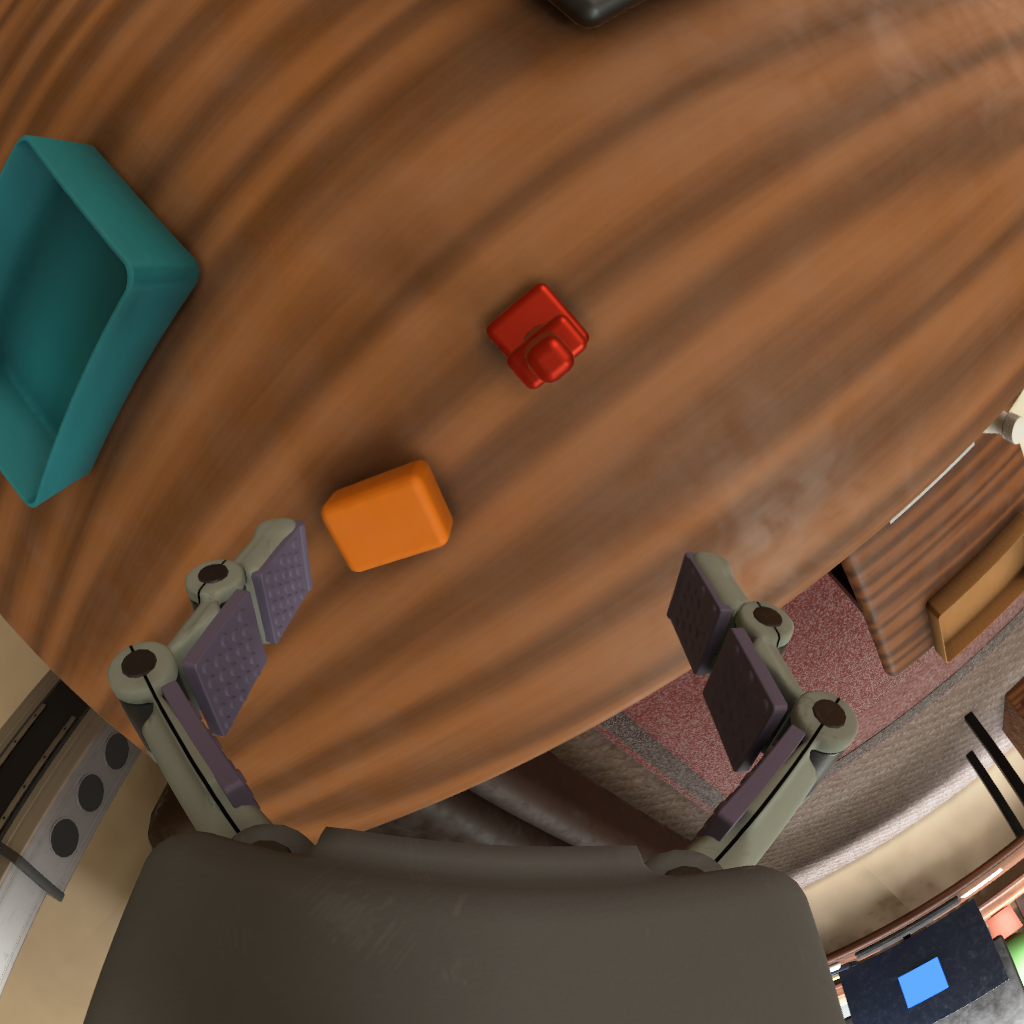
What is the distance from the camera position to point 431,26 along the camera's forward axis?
146 millimetres

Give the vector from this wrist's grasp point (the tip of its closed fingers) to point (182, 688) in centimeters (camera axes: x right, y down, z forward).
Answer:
(-5.9, 1.8, -6.0)

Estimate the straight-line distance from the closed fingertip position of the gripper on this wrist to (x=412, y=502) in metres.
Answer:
0.09

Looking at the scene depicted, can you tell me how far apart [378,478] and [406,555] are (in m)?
0.04

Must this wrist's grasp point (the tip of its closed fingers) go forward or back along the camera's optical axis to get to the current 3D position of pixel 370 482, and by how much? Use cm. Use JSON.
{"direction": "forward", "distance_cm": 8.8}

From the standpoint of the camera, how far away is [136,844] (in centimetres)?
116.1

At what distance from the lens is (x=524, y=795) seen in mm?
985

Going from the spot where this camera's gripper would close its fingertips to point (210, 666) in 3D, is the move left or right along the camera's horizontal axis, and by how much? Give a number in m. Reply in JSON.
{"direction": "left", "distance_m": 0.053}

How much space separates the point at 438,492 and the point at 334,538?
5.4 cm

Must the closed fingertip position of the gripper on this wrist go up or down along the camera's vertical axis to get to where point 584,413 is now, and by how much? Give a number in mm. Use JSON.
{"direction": "up", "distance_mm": 61}

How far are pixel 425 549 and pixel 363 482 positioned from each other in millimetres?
44

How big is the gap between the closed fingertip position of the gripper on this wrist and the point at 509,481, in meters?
0.11

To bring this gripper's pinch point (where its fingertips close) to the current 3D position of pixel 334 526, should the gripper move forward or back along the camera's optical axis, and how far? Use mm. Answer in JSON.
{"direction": "forward", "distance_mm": 84}

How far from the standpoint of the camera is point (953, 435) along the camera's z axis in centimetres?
22.3

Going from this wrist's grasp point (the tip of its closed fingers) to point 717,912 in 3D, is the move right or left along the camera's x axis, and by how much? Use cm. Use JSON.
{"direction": "right", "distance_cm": 2.6}

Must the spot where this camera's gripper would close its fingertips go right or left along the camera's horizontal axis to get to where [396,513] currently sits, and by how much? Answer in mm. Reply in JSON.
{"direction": "left", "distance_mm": 46}

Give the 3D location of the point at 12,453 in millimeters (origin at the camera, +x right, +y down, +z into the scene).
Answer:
(-291, -34, 188)

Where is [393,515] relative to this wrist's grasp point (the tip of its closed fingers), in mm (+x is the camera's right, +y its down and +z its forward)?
(-47, -15, 81)

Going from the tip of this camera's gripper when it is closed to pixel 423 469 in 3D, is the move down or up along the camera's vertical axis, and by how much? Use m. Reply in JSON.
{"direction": "up", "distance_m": 0.035}

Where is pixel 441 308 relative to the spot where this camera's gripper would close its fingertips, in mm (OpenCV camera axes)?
(-25, -105, 67)
